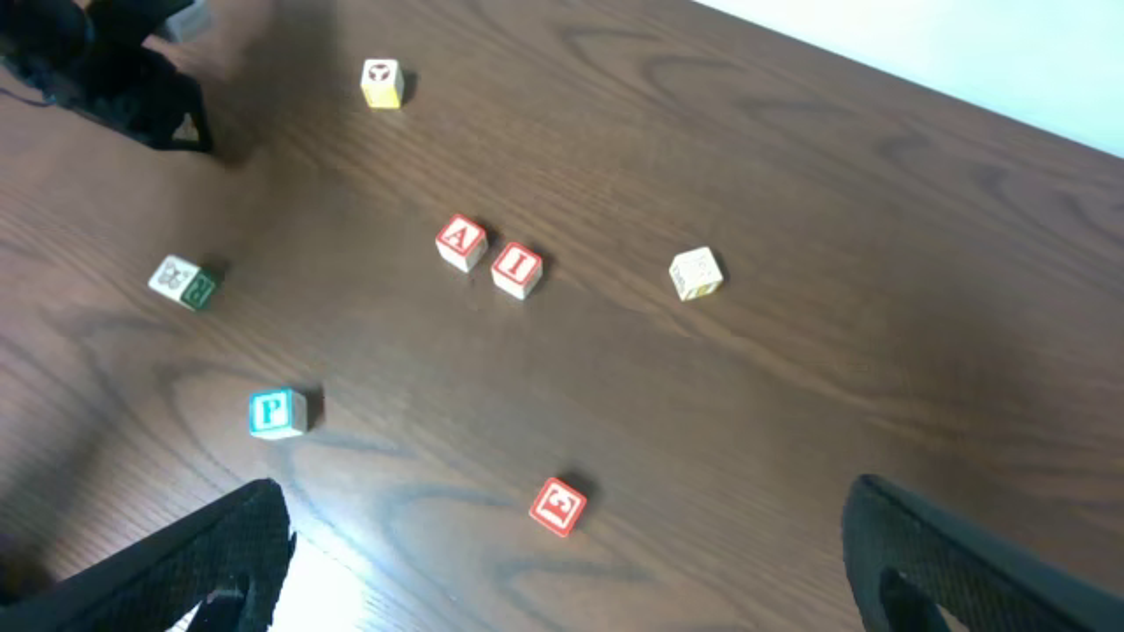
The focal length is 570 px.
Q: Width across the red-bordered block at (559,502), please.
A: roughly 30 mm
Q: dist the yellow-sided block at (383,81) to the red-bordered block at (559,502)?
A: roughly 396 mm
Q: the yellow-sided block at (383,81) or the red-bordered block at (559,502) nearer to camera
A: the red-bordered block
